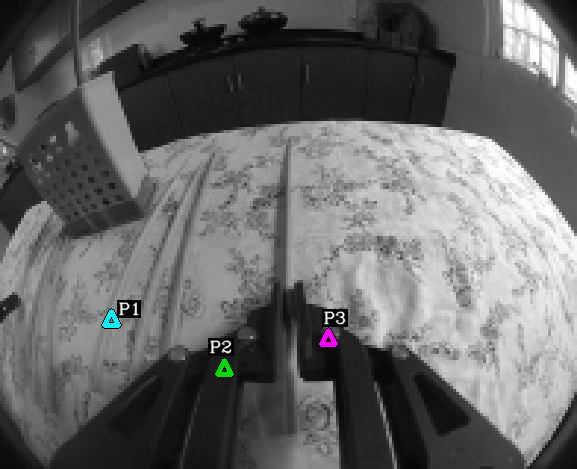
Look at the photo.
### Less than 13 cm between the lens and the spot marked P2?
yes

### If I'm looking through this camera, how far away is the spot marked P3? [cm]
Roughly 7.5 cm.

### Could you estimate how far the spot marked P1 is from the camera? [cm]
The depth is 11.8 cm.

